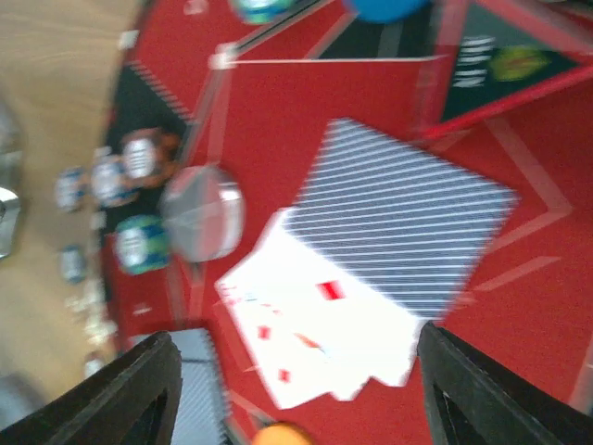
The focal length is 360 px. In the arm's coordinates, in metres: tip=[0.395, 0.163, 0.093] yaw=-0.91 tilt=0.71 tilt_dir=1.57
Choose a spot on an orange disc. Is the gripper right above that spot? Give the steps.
Orange disc: pixel (283, 431)
Where the gripper would land: (397, 291)
Error right in the picture: about -0.067 m
Error up in the picture: about -0.090 m
Picture right, in the arm's axes = (cos(yaw), sin(yaw)) = (cos(-0.91), sin(-0.91)) = (0.614, -0.790)
Picture up, in the arm's axes = (-sin(yaw), cos(yaw)) = (0.790, 0.614)
Move = error right * picture right + error up * picture up = -0.067 * (0.614, -0.790) + (-0.090) * (0.790, 0.614) = (-0.112, -0.002) m
New position = tip + move = (0.395, 0.163) + (-0.112, -0.002) = (0.283, 0.161) m
Distance to move = sqrt((-0.112)^2 + (-0.002)^2) = 0.112 m
Lined up (within 0.02 m)? 0.112 >= 0.02, so no
